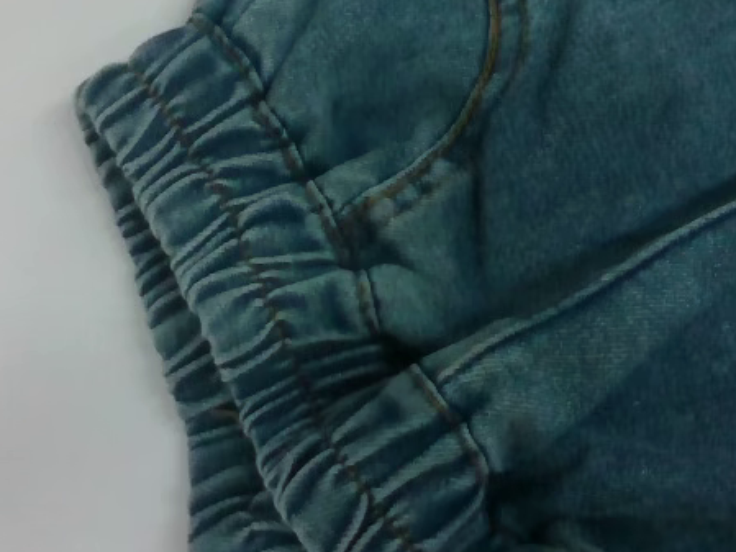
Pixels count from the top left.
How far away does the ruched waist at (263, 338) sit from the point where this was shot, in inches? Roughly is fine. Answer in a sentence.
Relative to the camera, the ruched waist at (263, 338) sits at a depth of 9 inches.
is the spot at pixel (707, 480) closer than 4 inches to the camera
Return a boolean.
false
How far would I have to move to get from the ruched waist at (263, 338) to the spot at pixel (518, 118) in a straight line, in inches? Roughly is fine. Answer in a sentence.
The vector from the ruched waist at (263, 338) to the spot at pixel (518, 118) has a length of 3 inches.
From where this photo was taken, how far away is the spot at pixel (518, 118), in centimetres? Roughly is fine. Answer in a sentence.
The spot at pixel (518, 118) appears at a camera distance of 25 centimetres.
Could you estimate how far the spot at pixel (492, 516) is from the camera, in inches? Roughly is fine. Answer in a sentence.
The camera sees the spot at pixel (492, 516) at a depth of 9 inches.
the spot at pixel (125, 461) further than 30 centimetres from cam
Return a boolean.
false
